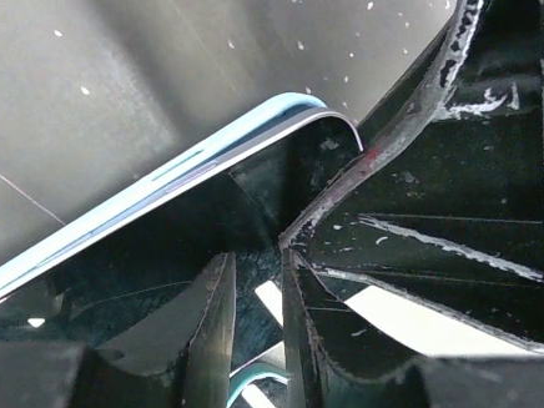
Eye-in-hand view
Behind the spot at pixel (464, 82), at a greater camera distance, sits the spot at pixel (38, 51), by 4.0 cm.
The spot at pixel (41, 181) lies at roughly 13.8 cm from the camera.
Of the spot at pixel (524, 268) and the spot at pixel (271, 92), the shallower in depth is the spot at pixel (524, 268).
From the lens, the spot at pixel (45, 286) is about 13.6 cm away.
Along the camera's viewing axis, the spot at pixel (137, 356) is 7.2 cm out.
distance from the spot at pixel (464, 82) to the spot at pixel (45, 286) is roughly 11.9 cm
